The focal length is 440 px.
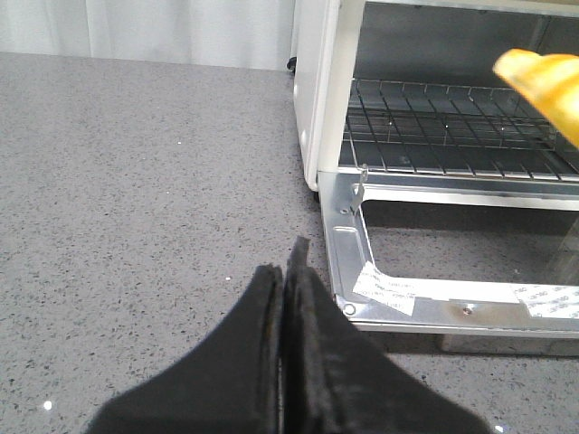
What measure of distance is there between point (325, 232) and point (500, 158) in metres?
0.249

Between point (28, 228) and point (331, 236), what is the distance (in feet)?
0.799

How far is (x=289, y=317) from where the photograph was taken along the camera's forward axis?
10.7 cm

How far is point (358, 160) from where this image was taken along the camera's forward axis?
1.363 ft

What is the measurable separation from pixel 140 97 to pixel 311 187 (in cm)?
32.6

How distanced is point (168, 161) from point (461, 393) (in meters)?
0.339

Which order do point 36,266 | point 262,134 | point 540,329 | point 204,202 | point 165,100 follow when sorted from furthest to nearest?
point 165,100, point 262,134, point 204,202, point 36,266, point 540,329

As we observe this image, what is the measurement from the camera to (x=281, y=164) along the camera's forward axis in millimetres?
478

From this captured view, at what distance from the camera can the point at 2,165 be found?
43.4 cm

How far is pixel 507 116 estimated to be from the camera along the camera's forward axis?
547 mm

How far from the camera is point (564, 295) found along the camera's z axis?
295mm

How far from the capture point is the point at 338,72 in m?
0.337

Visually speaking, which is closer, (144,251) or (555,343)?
(555,343)

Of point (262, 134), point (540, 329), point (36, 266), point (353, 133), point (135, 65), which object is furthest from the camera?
point (135, 65)

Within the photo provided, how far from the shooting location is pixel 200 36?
70.4 centimetres

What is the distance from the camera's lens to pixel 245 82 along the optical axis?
26.55 inches

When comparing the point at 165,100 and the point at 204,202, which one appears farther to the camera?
the point at 165,100

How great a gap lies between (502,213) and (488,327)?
0.631 feet

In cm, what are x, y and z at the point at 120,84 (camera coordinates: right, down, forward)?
(-23.7, -15.8, 62.6)

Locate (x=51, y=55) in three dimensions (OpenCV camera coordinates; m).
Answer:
(-0.375, -0.222, 0.703)

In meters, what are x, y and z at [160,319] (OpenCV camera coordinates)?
(-0.086, 0.081, 0.294)

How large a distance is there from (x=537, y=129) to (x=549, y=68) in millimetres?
221

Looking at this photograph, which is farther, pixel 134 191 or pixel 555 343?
pixel 134 191
